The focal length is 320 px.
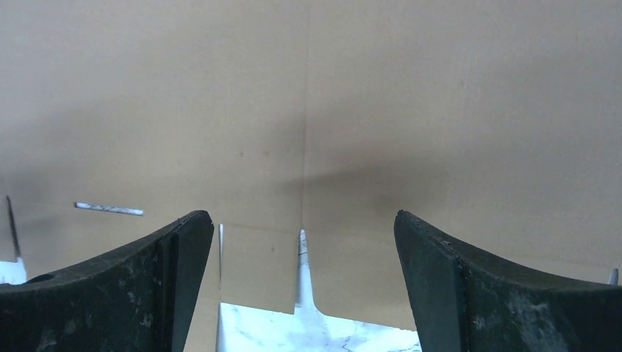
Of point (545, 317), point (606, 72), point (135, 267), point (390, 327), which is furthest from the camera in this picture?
point (390, 327)

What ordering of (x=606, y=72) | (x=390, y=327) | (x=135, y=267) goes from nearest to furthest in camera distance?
(x=135, y=267), (x=606, y=72), (x=390, y=327)

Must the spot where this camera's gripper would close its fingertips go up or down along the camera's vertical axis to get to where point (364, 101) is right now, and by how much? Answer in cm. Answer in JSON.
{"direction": "up", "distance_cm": 6.4}

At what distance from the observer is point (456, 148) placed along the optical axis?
0.182m

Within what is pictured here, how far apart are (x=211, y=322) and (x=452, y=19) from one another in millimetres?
260

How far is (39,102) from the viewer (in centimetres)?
23.1

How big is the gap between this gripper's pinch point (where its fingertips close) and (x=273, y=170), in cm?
6.6

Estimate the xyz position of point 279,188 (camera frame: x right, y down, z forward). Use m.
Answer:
(-0.022, 0.007, 0.209)

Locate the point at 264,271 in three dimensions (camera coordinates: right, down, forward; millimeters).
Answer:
(-34, 66, 225)

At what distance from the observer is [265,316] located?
0.763 ft

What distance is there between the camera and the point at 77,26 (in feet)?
0.697

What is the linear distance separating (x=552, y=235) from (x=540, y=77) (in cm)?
9.0

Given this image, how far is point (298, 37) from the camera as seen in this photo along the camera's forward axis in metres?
0.186

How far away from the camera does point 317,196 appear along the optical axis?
0.205 m

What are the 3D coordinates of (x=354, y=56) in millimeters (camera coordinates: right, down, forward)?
(24, -70, 183)

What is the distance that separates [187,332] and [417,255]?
0.093 metres

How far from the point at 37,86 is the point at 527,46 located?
12.57 inches

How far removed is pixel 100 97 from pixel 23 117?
2.82 inches

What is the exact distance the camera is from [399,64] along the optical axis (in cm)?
17.9

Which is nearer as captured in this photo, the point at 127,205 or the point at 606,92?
the point at 606,92

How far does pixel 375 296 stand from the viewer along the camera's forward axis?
21.2 cm

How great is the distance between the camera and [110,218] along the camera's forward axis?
0.241m

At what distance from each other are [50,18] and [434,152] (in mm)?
269

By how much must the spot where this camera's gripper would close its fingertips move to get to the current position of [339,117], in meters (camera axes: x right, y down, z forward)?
(0.021, -0.055, 0.042)

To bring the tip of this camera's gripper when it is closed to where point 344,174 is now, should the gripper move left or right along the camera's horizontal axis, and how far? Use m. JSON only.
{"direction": "right", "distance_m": 0.025}

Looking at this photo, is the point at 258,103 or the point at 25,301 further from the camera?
the point at 258,103
